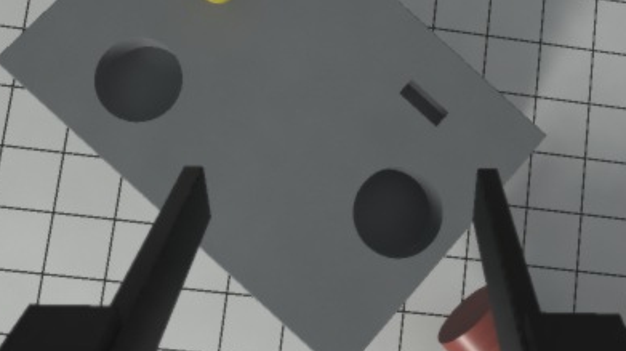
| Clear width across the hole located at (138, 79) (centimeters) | 2.9 |
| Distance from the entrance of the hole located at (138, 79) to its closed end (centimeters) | 1.3 |
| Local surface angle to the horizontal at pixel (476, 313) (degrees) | 89 |
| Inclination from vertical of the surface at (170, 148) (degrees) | 90 |
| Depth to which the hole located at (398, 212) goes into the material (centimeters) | 2.4 |
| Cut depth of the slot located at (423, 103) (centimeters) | 0.8 |
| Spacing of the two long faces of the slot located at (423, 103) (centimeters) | 0.7 |
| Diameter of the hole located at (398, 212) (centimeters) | 3.2 |
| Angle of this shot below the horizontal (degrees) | 88 |
